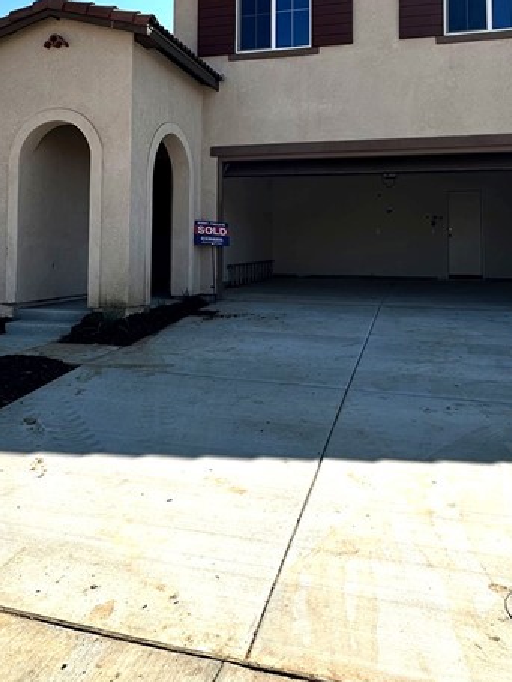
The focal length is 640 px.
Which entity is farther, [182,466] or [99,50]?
[99,50]

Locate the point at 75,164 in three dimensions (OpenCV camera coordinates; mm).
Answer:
(-3083, -3056, 10390)

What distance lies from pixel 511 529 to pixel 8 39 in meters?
8.84

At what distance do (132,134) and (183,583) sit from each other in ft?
21.6

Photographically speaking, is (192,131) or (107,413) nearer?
(107,413)

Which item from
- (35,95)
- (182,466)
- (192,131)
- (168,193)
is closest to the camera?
(182,466)

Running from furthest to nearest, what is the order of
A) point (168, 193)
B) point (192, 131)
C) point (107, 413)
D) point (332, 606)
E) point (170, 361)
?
point (168, 193)
point (192, 131)
point (170, 361)
point (107, 413)
point (332, 606)

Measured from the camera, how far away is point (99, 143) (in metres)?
8.40

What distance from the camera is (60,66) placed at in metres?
8.41

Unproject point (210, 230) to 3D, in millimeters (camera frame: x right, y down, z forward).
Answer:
(-809, -2024, 11029)

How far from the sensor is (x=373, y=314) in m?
10.4

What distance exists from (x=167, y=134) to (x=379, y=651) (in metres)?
8.37

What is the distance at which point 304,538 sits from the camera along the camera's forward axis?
365cm

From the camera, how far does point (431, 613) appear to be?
3043 millimetres

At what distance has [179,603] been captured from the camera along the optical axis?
121 inches

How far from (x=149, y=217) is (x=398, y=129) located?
4565mm

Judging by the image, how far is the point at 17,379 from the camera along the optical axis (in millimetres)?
6286

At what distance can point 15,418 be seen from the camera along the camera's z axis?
5366 millimetres

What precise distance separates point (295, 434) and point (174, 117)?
6.56 meters

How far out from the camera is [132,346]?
778cm

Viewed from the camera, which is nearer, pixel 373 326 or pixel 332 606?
pixel 332 606

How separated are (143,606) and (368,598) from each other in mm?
992

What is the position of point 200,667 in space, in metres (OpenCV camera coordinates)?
(-0.22, 1.17, 2.70)
